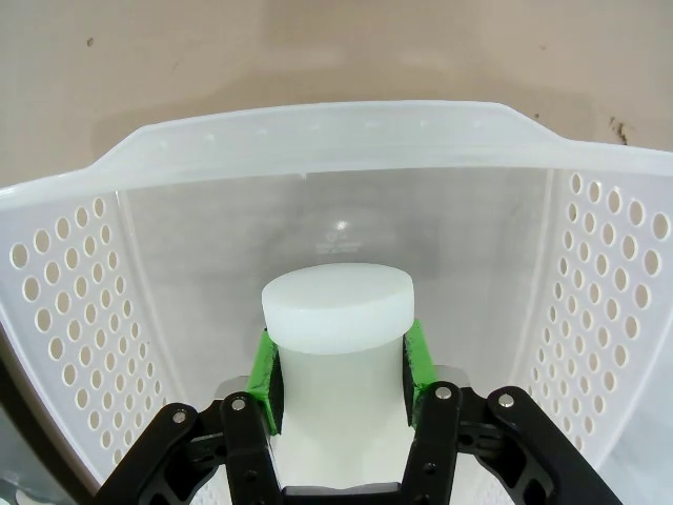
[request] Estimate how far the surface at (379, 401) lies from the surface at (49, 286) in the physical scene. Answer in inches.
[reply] 4.8
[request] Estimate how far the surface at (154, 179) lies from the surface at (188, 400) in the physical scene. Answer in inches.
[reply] 6.2
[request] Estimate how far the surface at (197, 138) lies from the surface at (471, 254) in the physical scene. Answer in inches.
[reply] 4.9
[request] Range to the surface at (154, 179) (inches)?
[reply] 2.7
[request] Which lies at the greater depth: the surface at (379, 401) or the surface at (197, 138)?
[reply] surface at (379, 401)
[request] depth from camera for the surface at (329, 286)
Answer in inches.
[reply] 5.1
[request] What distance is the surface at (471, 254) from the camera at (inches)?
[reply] 6.1
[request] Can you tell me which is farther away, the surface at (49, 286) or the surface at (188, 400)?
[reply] surface at (188, 400)
